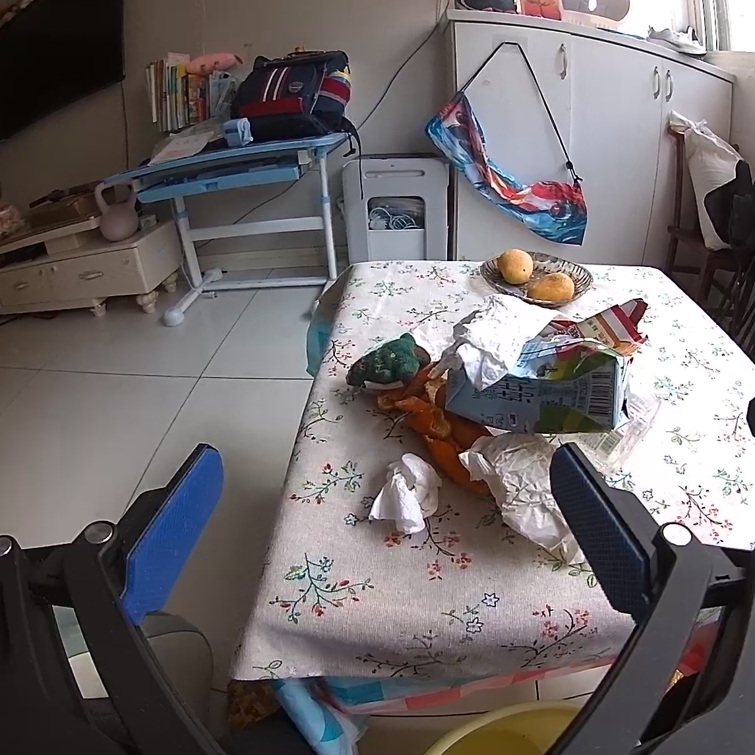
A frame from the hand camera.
If a spotlight sweeping sideways lit the wadded tissue first and then the torn snack wrapper at (612, 328), which way was it moving, left or right? -> right
For a grab at the centre of this view, which way would the grab be too far relative to the flattened milk carton at (540, 393), right or left? -> left
Reading the picture as a north-up map, is the wadded tissue further south than the torn snack wrapper at (612, 328)? -> yes
If the picture were rotated 270 degrees clockwise, would the wadded tissue appear below or above the torn snack wrapper at (612, 328)? -> below
